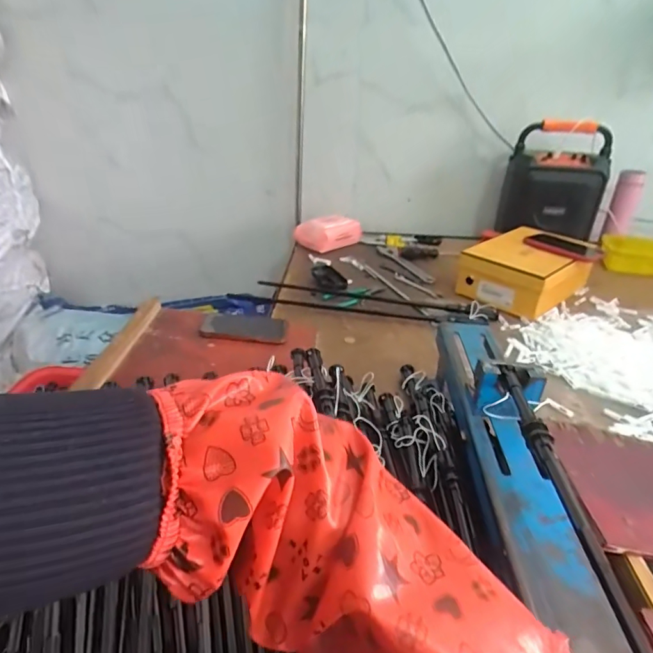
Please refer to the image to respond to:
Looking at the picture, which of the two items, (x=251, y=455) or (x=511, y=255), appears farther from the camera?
(x=511, y=255)

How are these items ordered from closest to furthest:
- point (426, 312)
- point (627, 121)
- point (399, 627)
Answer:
point (399, 627), point (426, 312), point (627, 121)

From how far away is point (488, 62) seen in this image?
1.261 metres

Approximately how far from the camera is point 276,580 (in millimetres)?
228

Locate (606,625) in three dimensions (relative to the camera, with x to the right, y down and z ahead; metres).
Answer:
(0.201, 0.214, 0.327)

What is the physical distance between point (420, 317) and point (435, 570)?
728 mm

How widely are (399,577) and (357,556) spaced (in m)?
0.023

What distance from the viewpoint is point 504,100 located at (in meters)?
1.300

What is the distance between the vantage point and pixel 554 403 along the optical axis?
0.682m

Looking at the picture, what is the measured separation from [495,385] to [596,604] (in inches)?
8.73

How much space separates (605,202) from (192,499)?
1.447 m

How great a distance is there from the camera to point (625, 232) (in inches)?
51.68

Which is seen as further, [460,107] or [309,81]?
[460,107]

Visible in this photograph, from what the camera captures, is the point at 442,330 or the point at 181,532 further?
the point at 442,330

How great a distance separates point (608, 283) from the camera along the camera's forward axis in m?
1.126

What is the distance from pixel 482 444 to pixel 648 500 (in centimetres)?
16.8

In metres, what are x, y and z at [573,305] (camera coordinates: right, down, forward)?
(0.549, -0.046, 1.014)

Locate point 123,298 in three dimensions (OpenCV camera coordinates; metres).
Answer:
(-0.859, -0.121, 1.937)

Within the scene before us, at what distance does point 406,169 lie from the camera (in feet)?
4.451

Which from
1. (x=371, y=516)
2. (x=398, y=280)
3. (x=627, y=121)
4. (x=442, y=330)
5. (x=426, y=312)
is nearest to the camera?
(x=371, y=516)

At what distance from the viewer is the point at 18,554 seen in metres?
0.165

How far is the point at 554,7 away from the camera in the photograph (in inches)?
45.95

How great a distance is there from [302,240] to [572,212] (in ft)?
2.392
